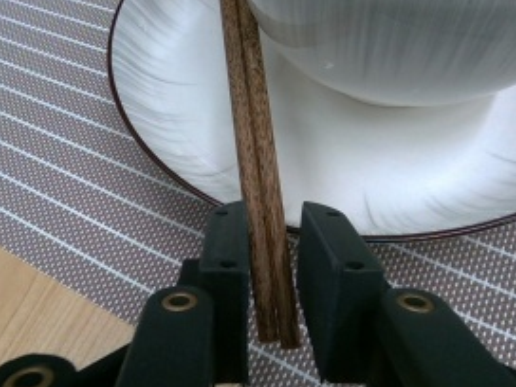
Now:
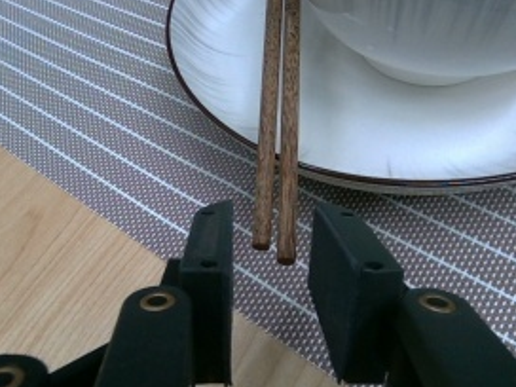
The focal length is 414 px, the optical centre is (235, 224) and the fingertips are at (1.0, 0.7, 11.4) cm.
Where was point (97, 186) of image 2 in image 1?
[53, 248]
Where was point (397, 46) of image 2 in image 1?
[369, 79]
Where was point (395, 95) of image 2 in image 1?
[367, 127]
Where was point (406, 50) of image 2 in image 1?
[380, 82]
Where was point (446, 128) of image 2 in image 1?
[423, 153]
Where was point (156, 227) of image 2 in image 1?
[125, 291]
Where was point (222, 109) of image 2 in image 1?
[178, 151]
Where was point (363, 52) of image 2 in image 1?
[332, 85]
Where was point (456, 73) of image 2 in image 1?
[433, 103]
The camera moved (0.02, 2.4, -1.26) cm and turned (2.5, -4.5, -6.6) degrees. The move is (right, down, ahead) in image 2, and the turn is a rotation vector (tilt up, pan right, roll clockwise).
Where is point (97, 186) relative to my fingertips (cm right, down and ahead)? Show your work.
Match in image 1: (53, 248)
Lens distortion: small
Without the rotation = (53, 248) rotated by (-2.5, 4.5, 6.6) degrees = (88, 246)
Parallax in y = 246 - 186 = 60 px
Pixels from centre = 246 - 224 = 22 px
Depth = (focal length × move down - pixels from centre × move ahead) / parallax = (414 × 2.4 - 22 × (-1.26)) / 60 = (993.6 - (-27.72)) / 60 = 1021.32 / 60 = 17.0 cm
Right of the camera = (x - centre x) × depth / focal length = (97 - 235) × 17.0 / 414 = -5.7 cm
Down from the camera = (y - centre y) × depth / focal length = (186 - 224) × 17.0 / 414 = -1.6 cm
From the fingertips = (right, down, depth) - fingertips = (-5.7, -1.6, 17.0) - (1.0, 0.7, 11.4) = (-6.7, -2.3, 5.6) cm
Is that point where the fingertips would close? no
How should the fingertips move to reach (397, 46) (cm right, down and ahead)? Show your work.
Match in image 1: (369, 79)
Lens distortion: small
Without the rotation = (369, 79) rotated by (-2.5, 4.5, 6.6) degrees = (419, 113)
Parallax in y = 113 - 46 = 67 px
Pixels from centre = 113 - 224 = -111 px
Depth = (focal length × move down - pixels from centre × move ahead) / parallax = (414 × 2.4 - (-111) × (-1.26)) / 67 = (993.6 - 139.86) / 67 = 853.74 / 67 = 12.7 cm
Right of the camera = (x - centre x) × depth / focal length = (397 - 235) × 12.7 / 414 = 5.0 cm
Down from the camera = (y - centre y) × depth / focal length = (46 - 224) × 12.7 / 414 = -5.5 cm
From the fingertips = (right, down, depth) - fingertips = (5.0, -5.5, 12.7) - (1.0, 0.7, 11.4) = (4.0, -6.2, 1.3) cm
Is that point where the fingertips would close? no
